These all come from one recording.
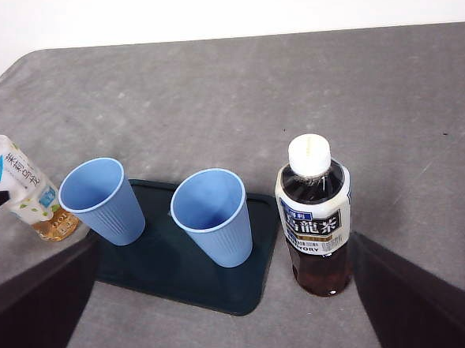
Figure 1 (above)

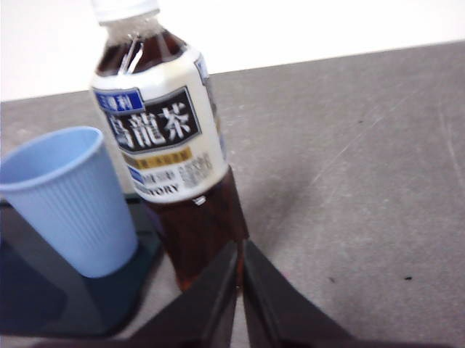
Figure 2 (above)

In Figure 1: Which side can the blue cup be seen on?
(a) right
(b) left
b
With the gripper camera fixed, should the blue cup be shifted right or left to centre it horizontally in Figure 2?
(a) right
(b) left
a
